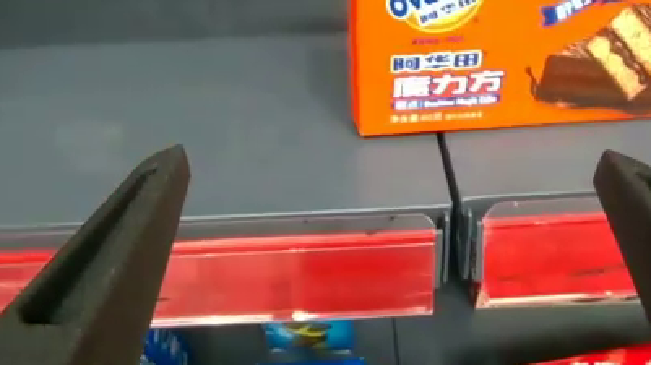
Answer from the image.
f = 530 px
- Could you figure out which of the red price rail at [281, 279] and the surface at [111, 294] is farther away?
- That's the red price rail at [281, 279].
